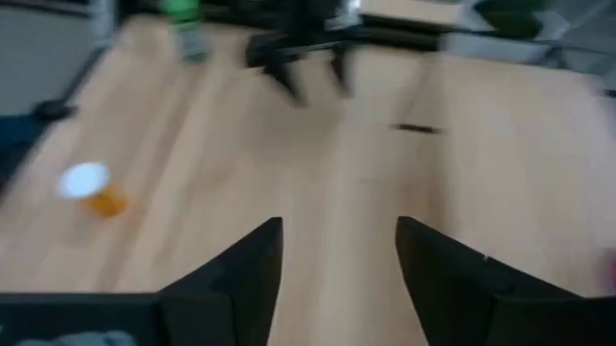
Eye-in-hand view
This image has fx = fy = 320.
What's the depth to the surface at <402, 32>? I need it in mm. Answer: roughly 622 mm
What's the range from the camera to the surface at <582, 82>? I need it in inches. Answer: roughly 14.9 in
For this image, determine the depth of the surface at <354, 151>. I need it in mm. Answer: roughly 482 mm
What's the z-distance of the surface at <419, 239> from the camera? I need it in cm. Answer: roughly 8.7 cm
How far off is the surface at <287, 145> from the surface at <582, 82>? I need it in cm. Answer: roughly 38.3 cm
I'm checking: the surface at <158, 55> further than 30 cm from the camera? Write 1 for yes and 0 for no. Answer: 1
